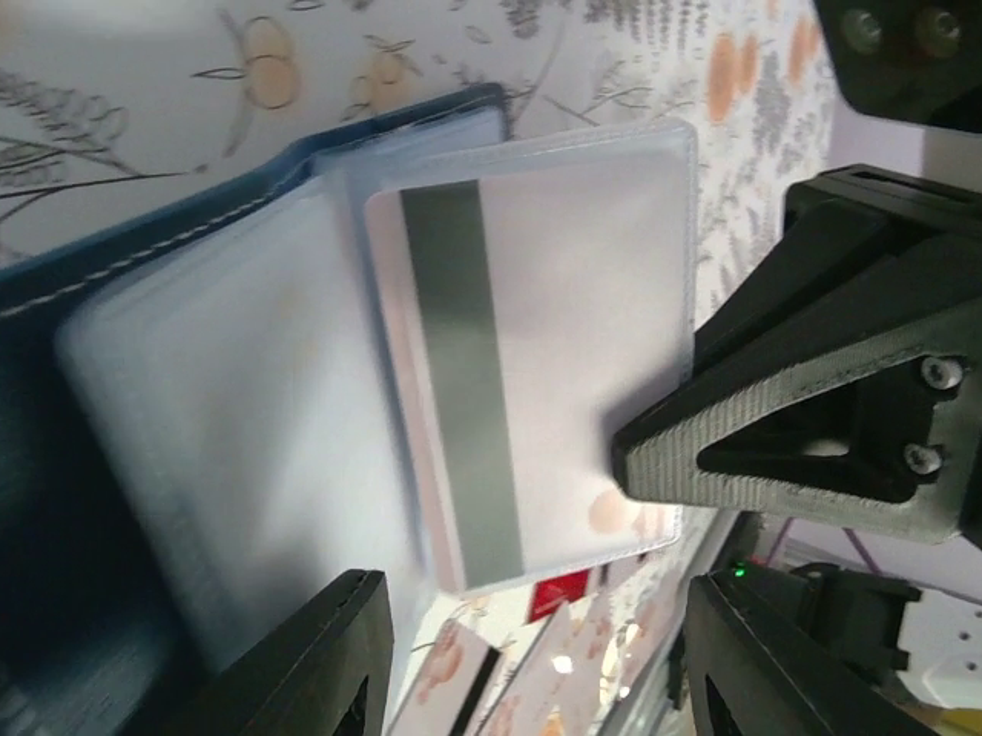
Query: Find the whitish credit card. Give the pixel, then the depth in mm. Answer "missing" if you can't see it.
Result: column 553, row 307, 117 millimeters
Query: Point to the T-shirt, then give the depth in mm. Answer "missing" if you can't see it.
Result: missing
